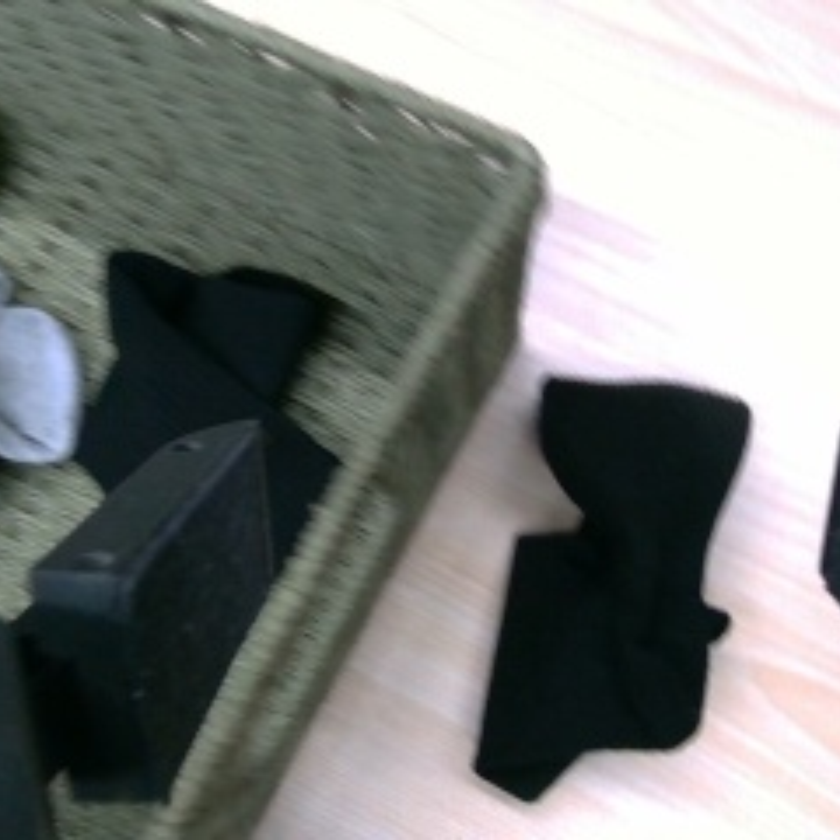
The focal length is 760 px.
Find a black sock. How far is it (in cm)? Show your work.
Pixel: (610, 624)
Edges: (591, 747), (657, 386)
Apparent size = sqrt((657 - 591)^2 + (747 - 386)^2) = 367 px
Real size ≈ 12.7 cm
Depth = focal length * real size / apparent size = 760 * 12.7 / 367 = 26.3 cm
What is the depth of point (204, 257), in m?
0.31
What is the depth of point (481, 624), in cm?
27.8
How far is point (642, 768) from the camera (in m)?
0.27
